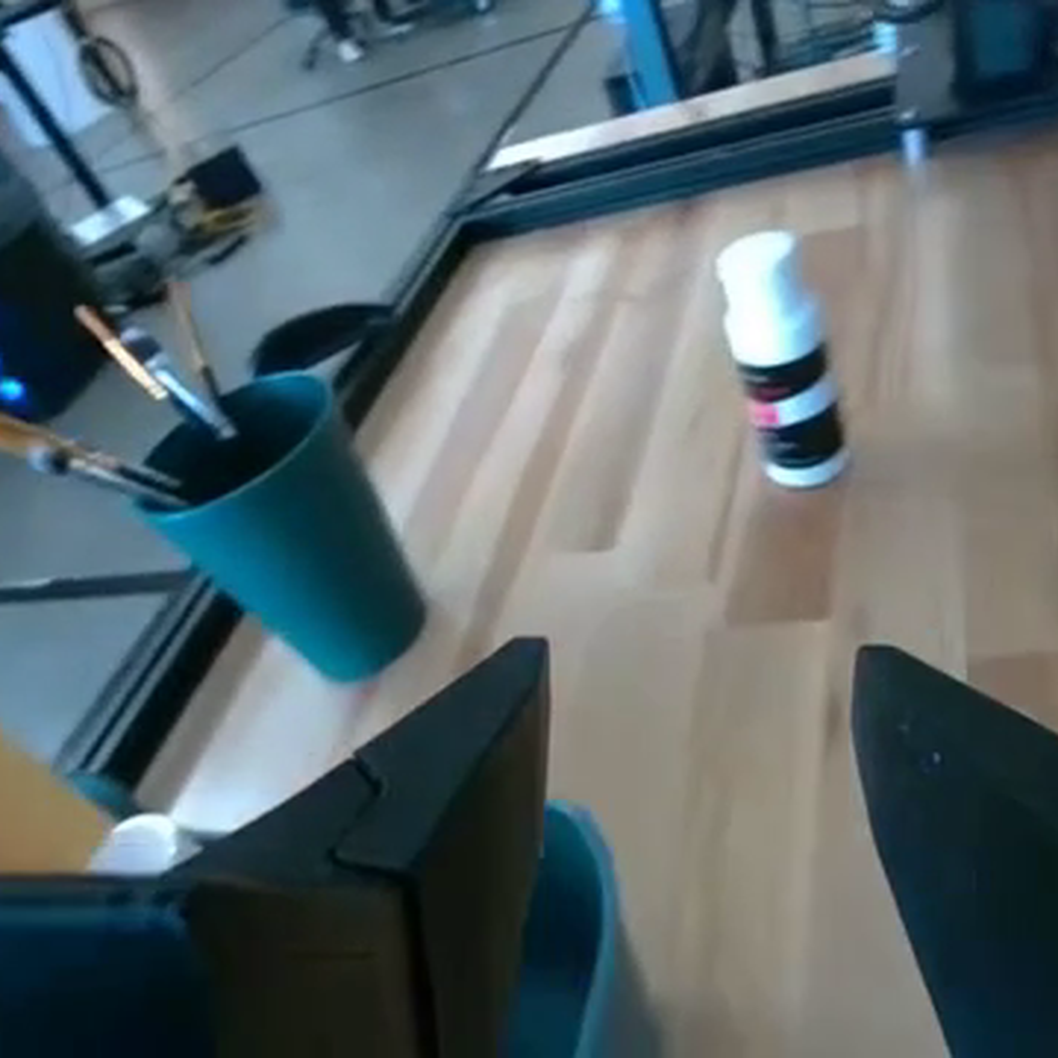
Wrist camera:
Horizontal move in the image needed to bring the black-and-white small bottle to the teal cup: left.
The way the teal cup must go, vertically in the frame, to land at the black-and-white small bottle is up.
